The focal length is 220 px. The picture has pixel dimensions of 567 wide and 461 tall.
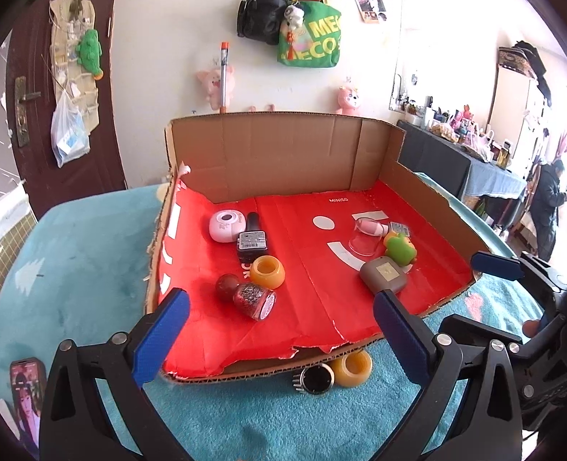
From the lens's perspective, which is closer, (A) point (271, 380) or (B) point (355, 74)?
(A) point (271, 380)

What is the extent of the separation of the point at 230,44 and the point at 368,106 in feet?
2.986

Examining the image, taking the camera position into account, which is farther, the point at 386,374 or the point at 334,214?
the point at 334,214

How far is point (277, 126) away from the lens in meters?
0.288

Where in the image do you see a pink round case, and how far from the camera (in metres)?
(226, 226), 0.259 metres

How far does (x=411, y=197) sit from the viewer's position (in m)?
0.323

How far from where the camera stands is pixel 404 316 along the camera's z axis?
8.1cm

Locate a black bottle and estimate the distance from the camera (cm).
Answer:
(251, 240), 24.6 cm

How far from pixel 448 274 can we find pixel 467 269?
31 millimetres

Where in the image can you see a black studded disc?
[315,381]

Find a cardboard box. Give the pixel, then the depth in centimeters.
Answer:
[282, 155], 31.9 centimeters

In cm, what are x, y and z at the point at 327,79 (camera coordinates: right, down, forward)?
(26.1, -87.0, 106.6)

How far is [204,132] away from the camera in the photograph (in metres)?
0.264

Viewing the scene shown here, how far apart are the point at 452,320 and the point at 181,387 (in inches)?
7.76

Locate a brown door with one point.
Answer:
(39, 125)

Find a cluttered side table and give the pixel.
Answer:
(481,155)

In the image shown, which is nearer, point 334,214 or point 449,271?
point 449,271

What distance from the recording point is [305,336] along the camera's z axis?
0.598 feet

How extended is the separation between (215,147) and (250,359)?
0.258m

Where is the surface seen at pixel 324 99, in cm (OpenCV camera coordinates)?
(24.6, -77.0, 114.7)

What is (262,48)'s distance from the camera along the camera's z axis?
0.892m

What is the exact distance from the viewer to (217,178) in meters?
0.311

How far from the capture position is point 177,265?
0.653ft
